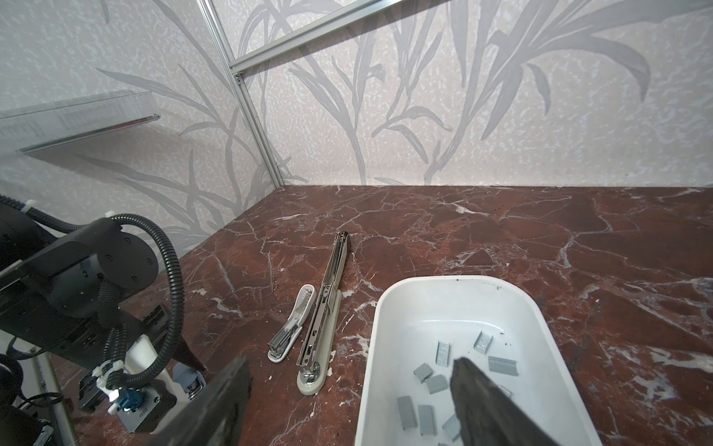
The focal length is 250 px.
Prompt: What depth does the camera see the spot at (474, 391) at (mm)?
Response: 77 millimetres

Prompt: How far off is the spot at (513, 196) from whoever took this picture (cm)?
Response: 51.3 centimetres

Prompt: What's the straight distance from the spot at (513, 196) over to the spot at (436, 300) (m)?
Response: 0.328 metres

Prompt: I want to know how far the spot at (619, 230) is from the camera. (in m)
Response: 0.377 metres

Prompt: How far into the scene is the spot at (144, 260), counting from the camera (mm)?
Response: 253 millimetres

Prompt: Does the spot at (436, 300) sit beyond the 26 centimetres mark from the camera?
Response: Yes

